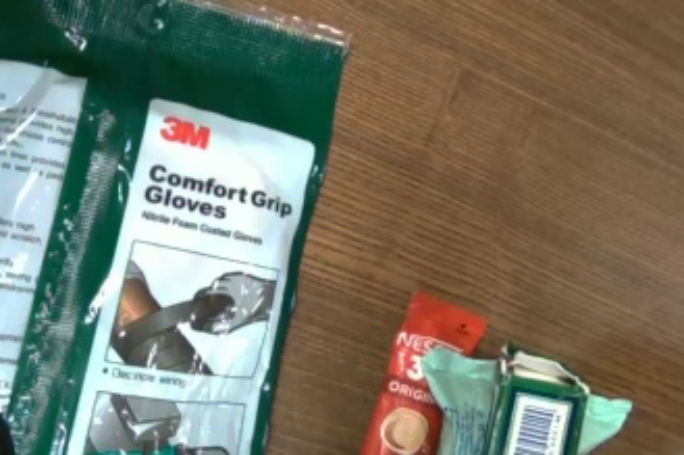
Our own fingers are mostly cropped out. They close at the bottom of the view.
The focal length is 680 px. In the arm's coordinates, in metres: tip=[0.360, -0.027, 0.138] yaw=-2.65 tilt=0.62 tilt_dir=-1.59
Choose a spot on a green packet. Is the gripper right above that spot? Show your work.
Green packet: pixel (98, 158)
Where the gripper would land: (221, 328)
Offset right in the picture ≈ -0.041 m
Offset up in the picture ≈ 0.055 m
Picture right, in the arm's axes = (cos(yaw), sin(yaw)) = (cos(-2.65), sin(-2.65)) = (-0.882, -0.472)
Picture up, in the arm's axes = (-sin(yaw), cos(yaw)) = (0.472, -0.882)
Move = offset right * picture right + offset up * picture up = -0.041 * (-0.882, -0.472) + 0.055 * (0.472, -0.882) = (0.062, -0.029) m
New position = tip + move = (0.360, -0.027) + (0.062, -0.029) = (0.422, -0.056) m
Distance to move = sqrt(0.062^2 + (-0.029)^2) = 0.068 m
Lined up (within 0.02 m)? 0.068 >= 0.02, so no
